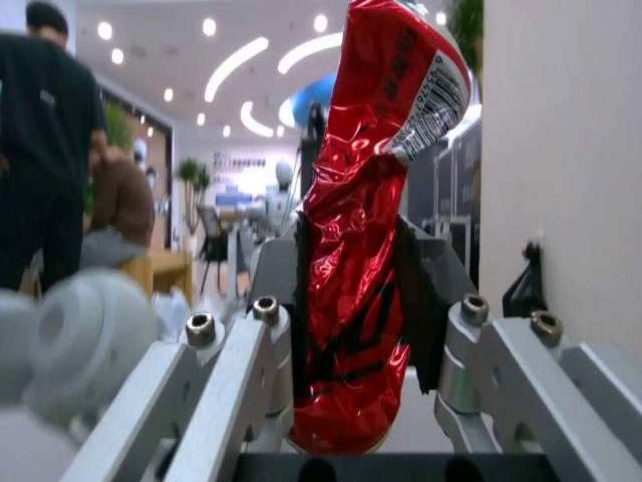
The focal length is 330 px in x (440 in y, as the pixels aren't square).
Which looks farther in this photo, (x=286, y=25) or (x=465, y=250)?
(x=286, y=25)

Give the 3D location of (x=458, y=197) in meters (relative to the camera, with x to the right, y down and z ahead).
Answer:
(1.244, -0.303, 2.990)

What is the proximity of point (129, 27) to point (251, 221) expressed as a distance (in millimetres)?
3882

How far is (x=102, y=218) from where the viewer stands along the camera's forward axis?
221.5 centimetres

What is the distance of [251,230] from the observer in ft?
8.87

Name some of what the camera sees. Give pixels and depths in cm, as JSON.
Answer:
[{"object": "can", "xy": [358, 254], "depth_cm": 12.9}]

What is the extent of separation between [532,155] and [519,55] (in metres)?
0.36

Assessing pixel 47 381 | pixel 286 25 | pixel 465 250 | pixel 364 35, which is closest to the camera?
pixel 364 35

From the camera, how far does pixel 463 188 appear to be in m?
2.82

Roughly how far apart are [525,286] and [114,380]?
134.1 centimetres

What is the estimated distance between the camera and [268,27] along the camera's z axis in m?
4.84

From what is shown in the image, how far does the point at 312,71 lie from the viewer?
553.0cm

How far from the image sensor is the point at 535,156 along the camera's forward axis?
1.26 meters

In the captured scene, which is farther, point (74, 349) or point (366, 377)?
point (74, 349)

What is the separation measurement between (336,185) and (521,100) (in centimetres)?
155.3

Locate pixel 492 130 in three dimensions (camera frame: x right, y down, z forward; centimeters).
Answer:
(87.4, -42.6, 167.6)

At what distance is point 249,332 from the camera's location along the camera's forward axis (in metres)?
0.08

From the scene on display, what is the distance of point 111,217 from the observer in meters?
2.23
